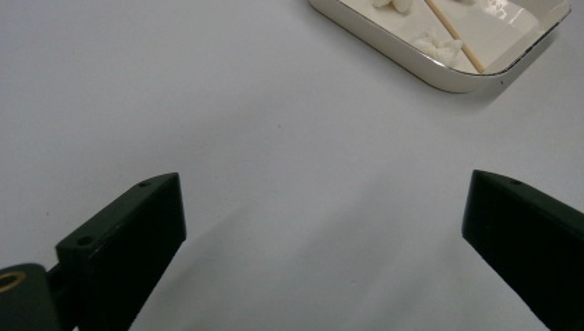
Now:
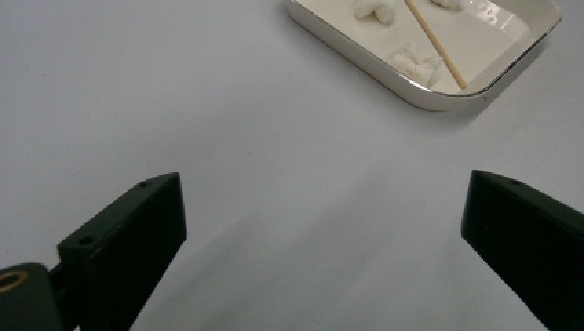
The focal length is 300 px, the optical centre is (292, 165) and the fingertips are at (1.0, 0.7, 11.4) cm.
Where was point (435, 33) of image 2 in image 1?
[451, 22]
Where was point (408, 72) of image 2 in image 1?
[430, 54]
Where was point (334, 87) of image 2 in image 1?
[357, 70]
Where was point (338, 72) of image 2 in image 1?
[360, 56]
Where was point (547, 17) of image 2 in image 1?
[556, 10]
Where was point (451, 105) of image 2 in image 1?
[471, 87]
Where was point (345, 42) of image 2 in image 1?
[369, 25]
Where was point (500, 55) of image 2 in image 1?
[512, 45]
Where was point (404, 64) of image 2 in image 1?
[425, 47]
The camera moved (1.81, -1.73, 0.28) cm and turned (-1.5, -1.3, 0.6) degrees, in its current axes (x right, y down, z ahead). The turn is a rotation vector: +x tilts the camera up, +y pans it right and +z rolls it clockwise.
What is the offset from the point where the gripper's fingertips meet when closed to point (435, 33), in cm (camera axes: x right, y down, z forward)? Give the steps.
In image 1: (451, 22)
Lens distortion: small
With the camera's turn undone = (451, 22) rotated by (1.5, 1.3, -0.6) degrees = (460, 9)
Shift in x = 460 − 435 = 25 px
Pixels from centre = 460 − 292 = 168 px
Depth = (focal length × move right − pixels from centre × move ahead) ÷ shift = (300 × 1.81 − 168 × 0.28) ÷ 25 = (543 − 47.04) ÷ 25 = 495.96 ÷ 25 = 19.8 cm
Right of the camera ≈ 9.6 cm
Down from the camera ≈ -8.8 cm
Offset = (right, down, depth) − fingertips = (9.6, -8.8, 19.8) − (1.0, 0.7, 11.4) = (8.6, -9.5, 8.4) cm
Between the fingers? no
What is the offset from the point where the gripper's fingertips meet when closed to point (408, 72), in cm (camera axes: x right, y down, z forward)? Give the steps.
In image 1: (430, 54)
Lens distortion: small
With the camera's turn undone = (430, 54) rotated by (1.5, 1.3, -0.6) degrees = (439, 42)
Shift in x = 439 − 408 = 31 px
Pixels from centre = 439 − 292 = 147 px
Depth = (focal length × move right − pixels from centre × move ahead) ÷ shift = (300 × 1.81 − 147 × 0.28) ÷ 31 = (543 − 41.16) ÷ 31 = 501.84 ÷ 31 = 16.2 cm
Right of the camera = (x − centre x) × depth ÷ focal length = (408 − 292) × 16.2 ÷ 300 = 6.3 cm
Down from the camera = (y − centre y) × depth ÷ focal length = (72 − 165) × 16.2 ÷ 300 = -5.0 cm
Offset = (right, down, depth) − fingertips = (6.3, -5.0, 16.2) − (1.0, 0.7, 11.4) = (5.3, -5.7, 4.8) cm
Between the fingers? no
